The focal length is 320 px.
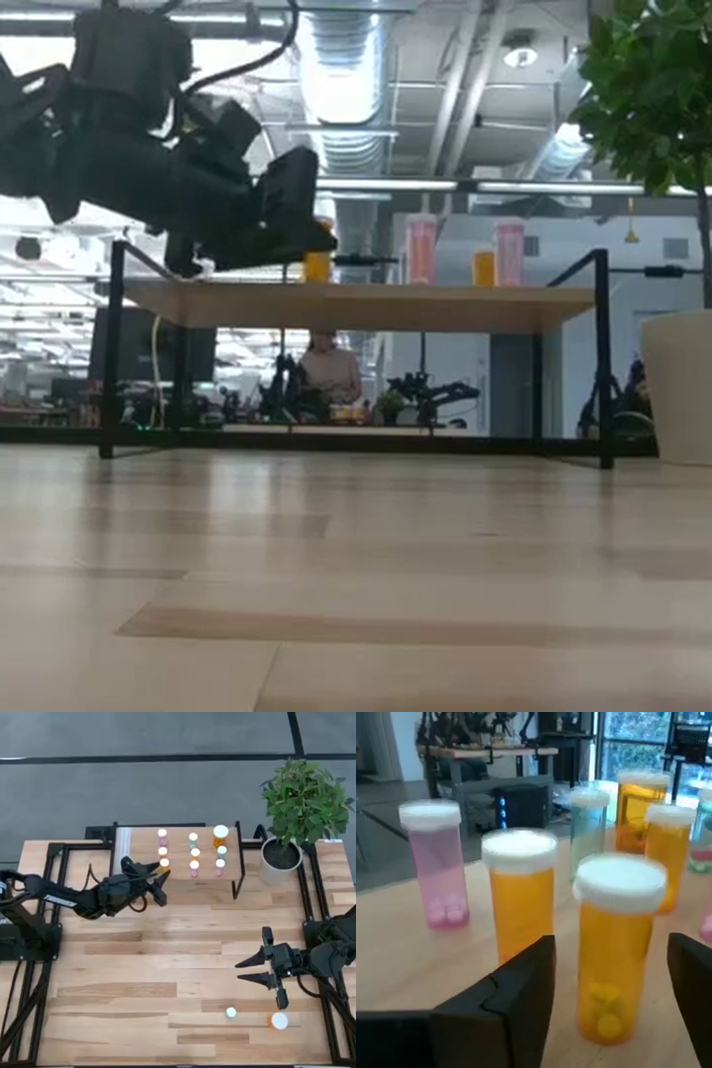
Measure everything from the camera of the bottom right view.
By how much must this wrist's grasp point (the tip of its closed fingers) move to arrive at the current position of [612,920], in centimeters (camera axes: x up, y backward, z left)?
(1.1, 1.6, 0.4)

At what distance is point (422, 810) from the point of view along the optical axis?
167mm

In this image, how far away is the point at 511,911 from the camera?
0.125 m

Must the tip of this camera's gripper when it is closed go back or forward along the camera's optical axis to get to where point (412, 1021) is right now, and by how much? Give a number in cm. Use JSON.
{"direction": "back", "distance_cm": 6.9}

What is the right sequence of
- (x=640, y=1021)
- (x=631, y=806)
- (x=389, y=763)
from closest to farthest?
(x=640, y=1021)
(x=631, y=806)
(x=389, y=763)

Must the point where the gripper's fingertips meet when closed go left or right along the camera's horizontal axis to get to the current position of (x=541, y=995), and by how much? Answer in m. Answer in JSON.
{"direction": "left", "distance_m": 0.024}

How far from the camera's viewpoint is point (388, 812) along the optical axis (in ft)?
12.596

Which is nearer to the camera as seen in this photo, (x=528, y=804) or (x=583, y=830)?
(x=583, y=830)

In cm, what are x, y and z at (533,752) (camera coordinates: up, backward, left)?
(144.7, -340.4, -0.8)

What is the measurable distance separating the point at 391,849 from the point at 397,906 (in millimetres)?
3212

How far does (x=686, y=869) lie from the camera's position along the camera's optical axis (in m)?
0.243

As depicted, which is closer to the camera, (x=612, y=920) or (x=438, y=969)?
(x=612, y=920)

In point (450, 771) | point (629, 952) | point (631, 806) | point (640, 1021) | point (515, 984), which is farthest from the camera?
point (450, 771)

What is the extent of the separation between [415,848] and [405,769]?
4992mm

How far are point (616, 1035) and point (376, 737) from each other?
16.966 feet

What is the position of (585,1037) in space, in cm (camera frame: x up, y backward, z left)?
(-5.2, -11.2, -1.8)

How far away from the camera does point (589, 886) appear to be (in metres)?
0.091

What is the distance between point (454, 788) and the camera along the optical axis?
3311mm

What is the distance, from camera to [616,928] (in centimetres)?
9.2

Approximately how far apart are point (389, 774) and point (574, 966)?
5.128m

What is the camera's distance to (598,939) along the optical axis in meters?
0.097

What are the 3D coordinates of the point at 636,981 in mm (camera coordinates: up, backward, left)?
(-31, -103, -34)

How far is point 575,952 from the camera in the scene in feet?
0.516

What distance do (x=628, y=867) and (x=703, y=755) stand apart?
413.3 cm

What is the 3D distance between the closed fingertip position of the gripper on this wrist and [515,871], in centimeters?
4.2

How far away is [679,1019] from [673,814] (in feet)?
0.351

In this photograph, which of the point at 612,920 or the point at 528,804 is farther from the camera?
the point at 528,804
